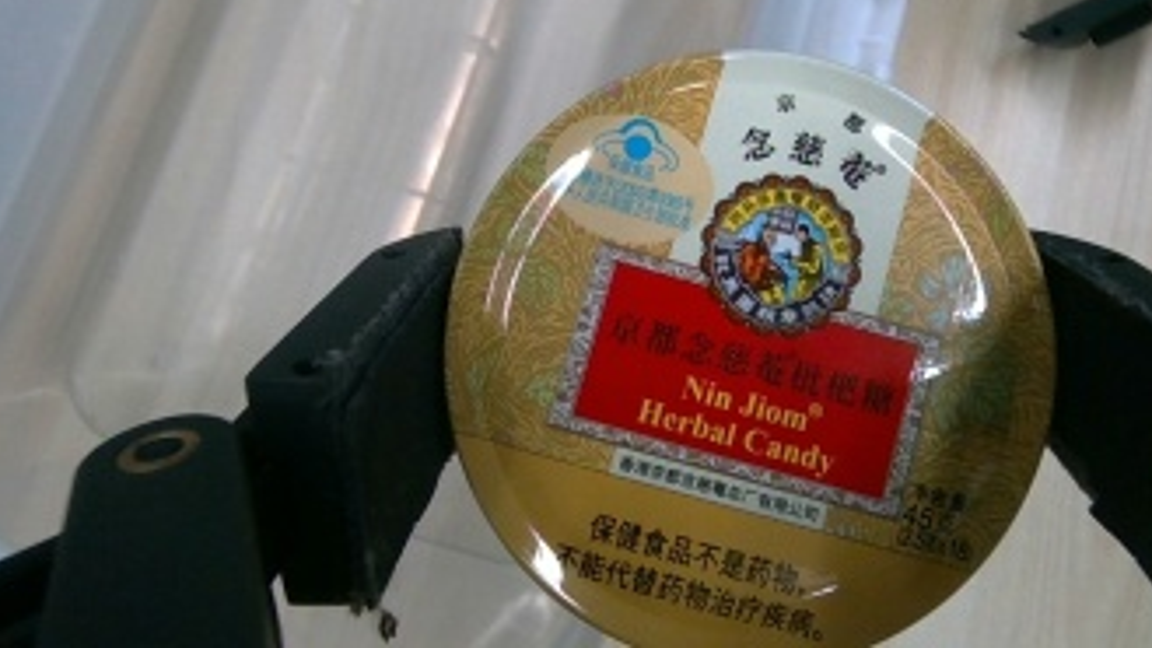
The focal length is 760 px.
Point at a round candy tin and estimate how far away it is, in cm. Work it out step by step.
Location: (751, 345)
Edge pixels: (449, 348), (1052, 348)
Apparent size = 1052 − 449 = 603 px
True size ≈ 6.5 cm
Depth = focal length × true size ÷ apparent size = 760 × 6.5 ÷ 603 = 8.2 cm
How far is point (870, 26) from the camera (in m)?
0.262
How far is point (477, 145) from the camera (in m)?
0.253
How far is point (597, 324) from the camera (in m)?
0.080
